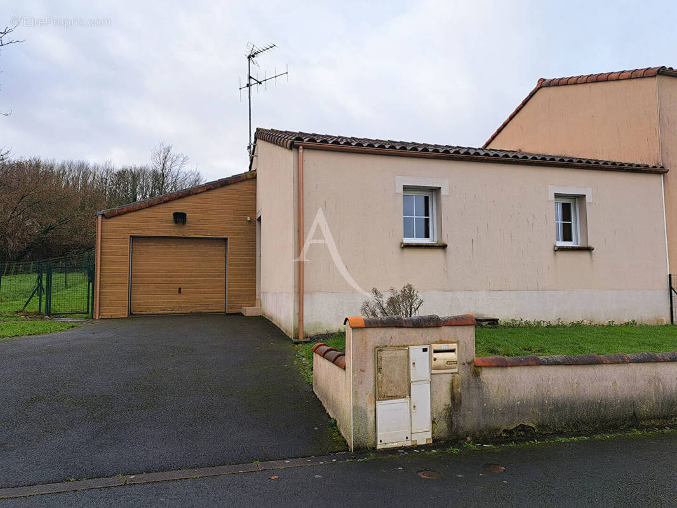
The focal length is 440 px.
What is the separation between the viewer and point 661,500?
3.03 metres

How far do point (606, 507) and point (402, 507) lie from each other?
1380mm

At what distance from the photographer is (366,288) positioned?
8.71 m

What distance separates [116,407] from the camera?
4848 millimetres

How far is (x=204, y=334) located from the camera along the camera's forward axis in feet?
29.8

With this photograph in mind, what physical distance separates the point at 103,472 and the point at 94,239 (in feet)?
88.5

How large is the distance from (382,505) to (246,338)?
6.16 m

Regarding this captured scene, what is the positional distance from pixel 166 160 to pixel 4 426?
101 ft

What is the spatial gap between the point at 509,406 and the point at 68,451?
13.1 ft

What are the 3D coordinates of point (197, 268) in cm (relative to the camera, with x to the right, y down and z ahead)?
(-413, 42, 1277)

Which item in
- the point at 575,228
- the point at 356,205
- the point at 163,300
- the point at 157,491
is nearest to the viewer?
the point at 157,491

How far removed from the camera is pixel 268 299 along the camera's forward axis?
37.1 feet

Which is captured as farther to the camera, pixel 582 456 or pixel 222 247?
pixel 222 247

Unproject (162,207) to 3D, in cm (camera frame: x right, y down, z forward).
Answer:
(-504, -132, 1250)

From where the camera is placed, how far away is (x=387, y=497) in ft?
9.98

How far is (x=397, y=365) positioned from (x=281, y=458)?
127cm

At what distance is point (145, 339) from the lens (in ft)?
27.9

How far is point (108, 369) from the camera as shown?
6.35 m

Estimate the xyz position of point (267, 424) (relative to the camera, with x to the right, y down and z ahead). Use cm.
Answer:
(-72, 174, 446)

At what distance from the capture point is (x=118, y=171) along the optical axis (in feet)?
103

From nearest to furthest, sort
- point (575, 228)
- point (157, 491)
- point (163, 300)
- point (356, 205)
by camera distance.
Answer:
1. point (157, 491)
2. point (356, 205)
3. point (575, 228)
4. point (163, 300)

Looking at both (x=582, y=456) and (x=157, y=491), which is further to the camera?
(x=582, y=456)

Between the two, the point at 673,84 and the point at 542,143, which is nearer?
the point at 673,84
